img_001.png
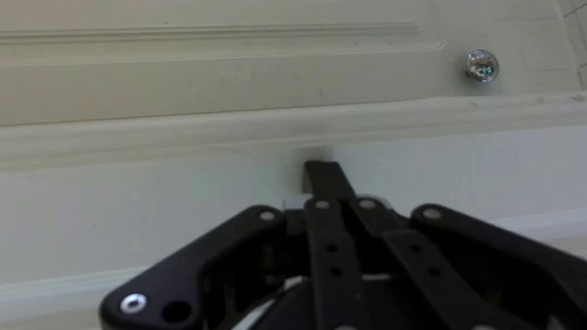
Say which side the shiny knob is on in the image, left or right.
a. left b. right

b

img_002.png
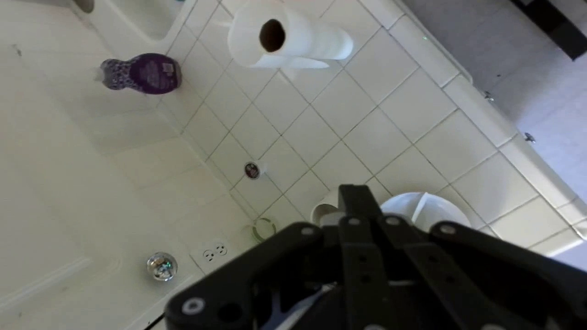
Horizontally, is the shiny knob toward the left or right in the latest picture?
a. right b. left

b

